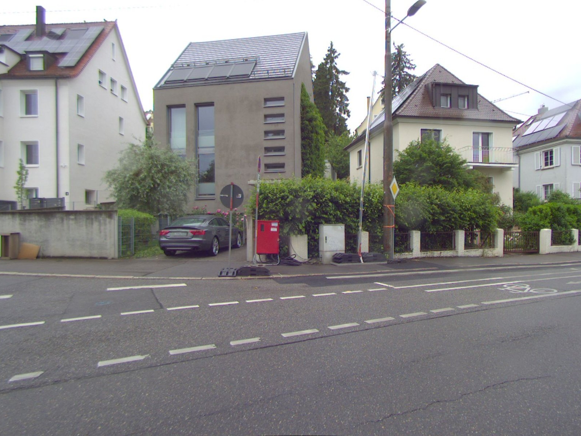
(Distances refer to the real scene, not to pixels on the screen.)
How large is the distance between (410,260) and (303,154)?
10.6m

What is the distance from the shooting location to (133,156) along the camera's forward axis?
48.0 feet

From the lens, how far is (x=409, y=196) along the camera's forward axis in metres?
13.5

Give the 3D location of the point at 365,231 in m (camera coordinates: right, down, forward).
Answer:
(2.61, 0.46, 12.36)

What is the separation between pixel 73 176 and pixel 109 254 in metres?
14.1

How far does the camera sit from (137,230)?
1323 centimetres

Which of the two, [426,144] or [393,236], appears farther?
[426,144]

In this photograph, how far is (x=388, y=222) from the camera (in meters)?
12.3

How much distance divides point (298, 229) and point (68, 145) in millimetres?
18317

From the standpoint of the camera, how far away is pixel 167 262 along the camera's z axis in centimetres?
1054

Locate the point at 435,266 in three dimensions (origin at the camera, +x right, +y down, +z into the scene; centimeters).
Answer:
(447, 142, 1087)

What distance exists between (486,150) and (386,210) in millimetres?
16798

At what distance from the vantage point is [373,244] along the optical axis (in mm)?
12670

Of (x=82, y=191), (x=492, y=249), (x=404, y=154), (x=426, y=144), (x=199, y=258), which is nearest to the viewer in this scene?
(x=199, y=258)

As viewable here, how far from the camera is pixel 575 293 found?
293 inches

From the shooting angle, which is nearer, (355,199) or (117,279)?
(117,279)

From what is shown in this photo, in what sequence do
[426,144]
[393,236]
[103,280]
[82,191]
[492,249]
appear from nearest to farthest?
[103,280] < [393,236] < [492,249] < [426,144] < [82,191]

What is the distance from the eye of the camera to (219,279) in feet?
27.8

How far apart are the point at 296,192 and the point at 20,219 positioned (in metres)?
9.10

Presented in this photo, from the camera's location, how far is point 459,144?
79.4 ft

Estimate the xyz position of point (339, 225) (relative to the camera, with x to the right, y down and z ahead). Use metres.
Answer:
(1.60, 0.23, 11.53)

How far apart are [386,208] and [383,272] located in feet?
11.3
